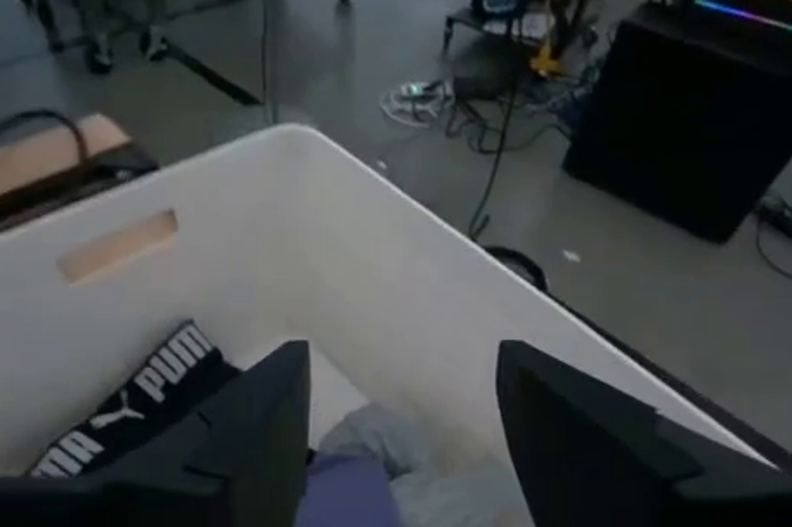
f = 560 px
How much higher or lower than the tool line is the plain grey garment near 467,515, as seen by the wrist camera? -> Down: 19.4 cm.
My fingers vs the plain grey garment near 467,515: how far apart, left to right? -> Right: 5.6 cm.
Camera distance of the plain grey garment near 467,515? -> 32.6 cm.
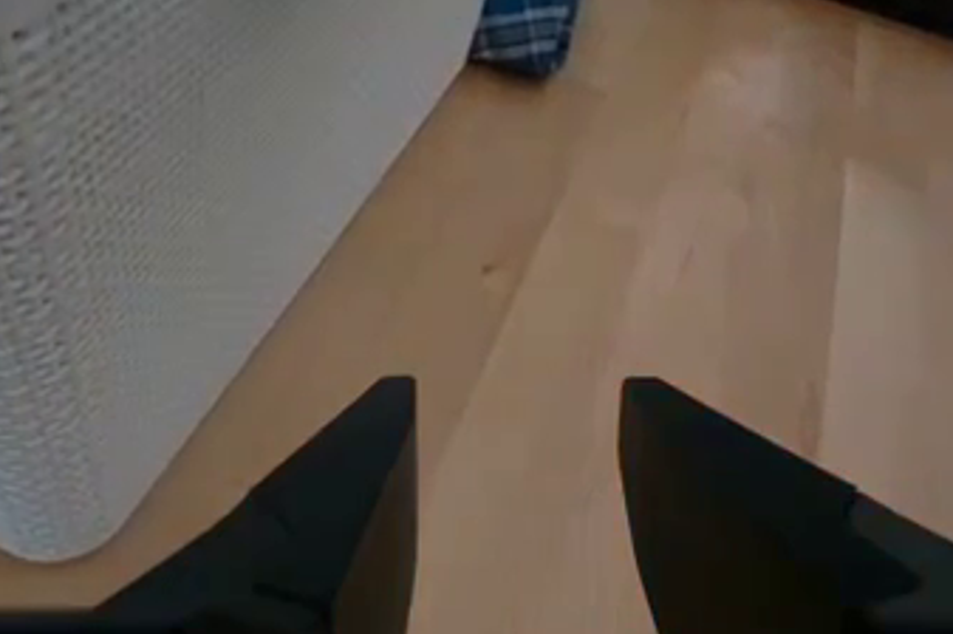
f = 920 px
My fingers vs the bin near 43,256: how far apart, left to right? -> Left: 8.9 cm.
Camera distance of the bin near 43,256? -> 18.1 cm.
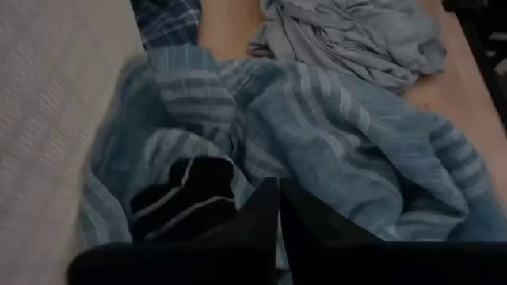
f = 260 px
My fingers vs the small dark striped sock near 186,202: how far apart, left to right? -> Left: 6.3 cm.
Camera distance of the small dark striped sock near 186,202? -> 19.6 cm.
